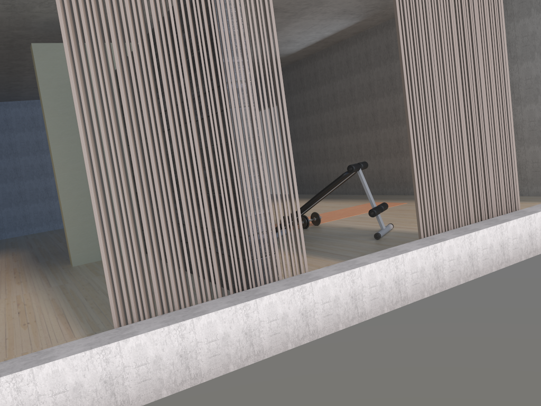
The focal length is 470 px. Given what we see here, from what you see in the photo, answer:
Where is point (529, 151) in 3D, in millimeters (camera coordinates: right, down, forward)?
(3168, -623, 5727)

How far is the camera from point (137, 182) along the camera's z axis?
2219 millimetres

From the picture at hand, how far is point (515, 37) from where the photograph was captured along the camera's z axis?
18.5ft

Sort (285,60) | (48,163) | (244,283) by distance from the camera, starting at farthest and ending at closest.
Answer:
(48,163)
(285,60)
(244,283)

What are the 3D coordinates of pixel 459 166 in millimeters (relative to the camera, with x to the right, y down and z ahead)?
(1348, -261, 3335)

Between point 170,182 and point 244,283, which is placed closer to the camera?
point 170,182

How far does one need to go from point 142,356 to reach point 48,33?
5007 mm

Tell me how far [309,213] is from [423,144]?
13.0ft

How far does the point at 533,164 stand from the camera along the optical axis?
5.71m

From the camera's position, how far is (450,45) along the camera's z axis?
326 cm

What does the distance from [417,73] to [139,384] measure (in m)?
2.50

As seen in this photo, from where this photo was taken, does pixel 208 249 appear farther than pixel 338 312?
No

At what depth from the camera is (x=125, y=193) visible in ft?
7.19

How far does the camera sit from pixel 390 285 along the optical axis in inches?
108

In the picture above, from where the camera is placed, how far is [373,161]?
814cm

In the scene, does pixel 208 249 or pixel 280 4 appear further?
pixel 280 4

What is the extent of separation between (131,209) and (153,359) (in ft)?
2.29

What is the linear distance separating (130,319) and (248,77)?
136cm

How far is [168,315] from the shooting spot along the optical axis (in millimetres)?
2244

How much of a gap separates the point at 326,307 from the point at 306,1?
14.8ft

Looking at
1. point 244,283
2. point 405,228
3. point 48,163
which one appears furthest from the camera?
point 48,163

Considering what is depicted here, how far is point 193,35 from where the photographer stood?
7.67 feet

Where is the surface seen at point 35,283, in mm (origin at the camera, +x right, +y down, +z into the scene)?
(-2385, 811, 4748)
